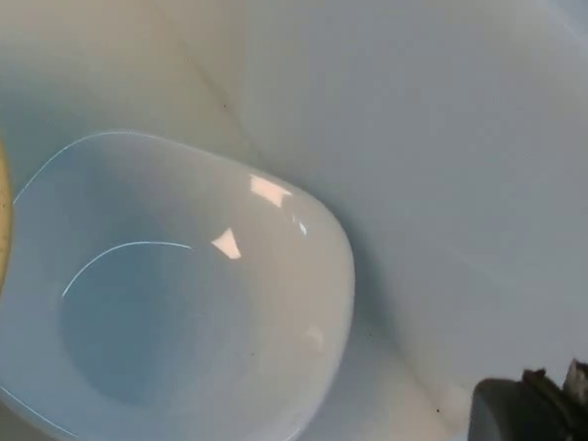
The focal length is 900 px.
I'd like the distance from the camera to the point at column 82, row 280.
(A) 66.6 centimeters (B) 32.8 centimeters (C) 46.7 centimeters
(B)
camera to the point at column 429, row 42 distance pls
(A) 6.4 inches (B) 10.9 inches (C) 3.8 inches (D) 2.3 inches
(B)
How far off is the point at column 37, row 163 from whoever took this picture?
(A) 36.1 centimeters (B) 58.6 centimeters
(A)
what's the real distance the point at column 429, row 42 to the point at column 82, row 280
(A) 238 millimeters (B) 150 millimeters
(B)
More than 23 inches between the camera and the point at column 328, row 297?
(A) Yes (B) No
(B)
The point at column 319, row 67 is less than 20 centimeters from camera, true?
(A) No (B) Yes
(A)
